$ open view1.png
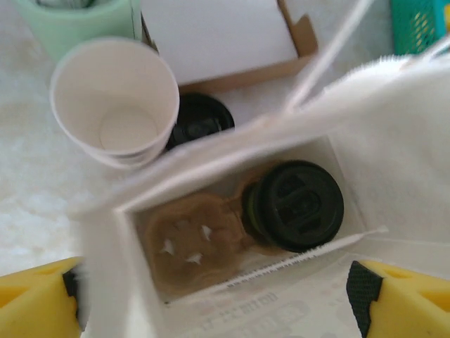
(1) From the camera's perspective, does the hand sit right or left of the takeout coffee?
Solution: Left
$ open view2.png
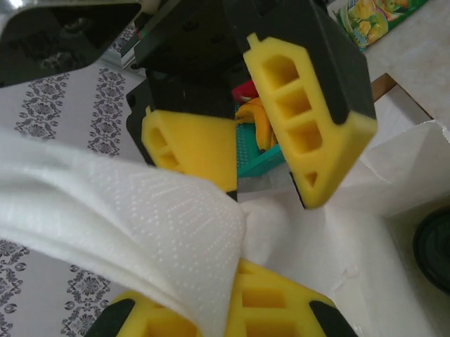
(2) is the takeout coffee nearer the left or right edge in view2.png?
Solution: Right
